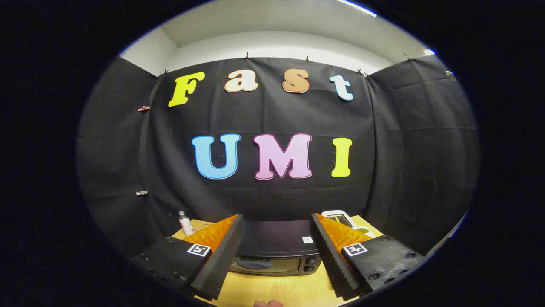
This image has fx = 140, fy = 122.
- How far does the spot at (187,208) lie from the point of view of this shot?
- 76.3 centimetres.
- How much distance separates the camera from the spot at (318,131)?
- 89.4 centimetres.
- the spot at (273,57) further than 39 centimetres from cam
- Yes.
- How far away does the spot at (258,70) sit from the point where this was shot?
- 82.4 centimetres.
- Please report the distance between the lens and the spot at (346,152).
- 92.3 centimetres.
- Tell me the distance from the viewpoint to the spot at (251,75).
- 81.9 centimetres.
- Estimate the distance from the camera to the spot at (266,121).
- 84.4 centimetres.
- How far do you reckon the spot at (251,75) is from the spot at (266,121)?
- 43.1 centimetres.
